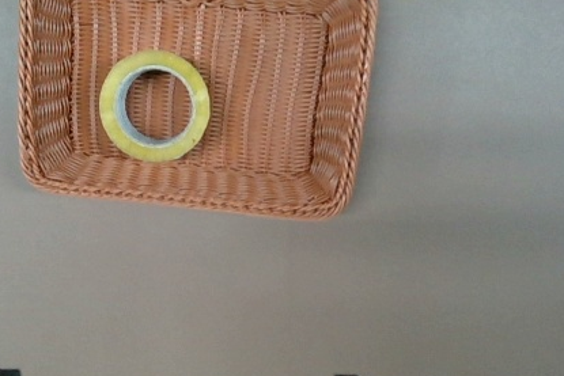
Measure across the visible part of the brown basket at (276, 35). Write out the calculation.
Real span ≈ 34.4 cm
Opposite edges: (20, 63), (366, 98)
Apparent span = √((366 − 20)² + (98 − 63)²) = 348 px
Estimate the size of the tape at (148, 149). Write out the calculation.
Real span ≈ 11.2 cm
Opposite edges: (154, 50), (154, 160)
Apparent span = 160 − 50 = 110 px
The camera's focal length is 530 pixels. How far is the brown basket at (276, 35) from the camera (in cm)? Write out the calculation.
Distance from the camera = focal length × real span ÷ apparent span = 530 × 34.4 ÷ 348 = 52.4 cm
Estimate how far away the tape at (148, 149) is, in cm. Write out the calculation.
Distance from the camera = focal length × real span ÷ apparent span = 530 × 11.2 ÷ 110 = 54.0 cm
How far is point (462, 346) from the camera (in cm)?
63.7
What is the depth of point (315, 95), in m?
0.58
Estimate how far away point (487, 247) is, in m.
0.61
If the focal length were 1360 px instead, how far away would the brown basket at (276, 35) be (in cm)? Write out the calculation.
Distance from the camera = focal length × real span ÷ apparent span = 1360 × 34.4 ÷ 348 = 134.4 cm
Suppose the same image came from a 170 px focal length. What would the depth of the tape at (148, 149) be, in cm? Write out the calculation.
Distance from the camera = focal length × real span ÷ apparent span = 170 × 11.2 ÷ 110 = 17.3 cm
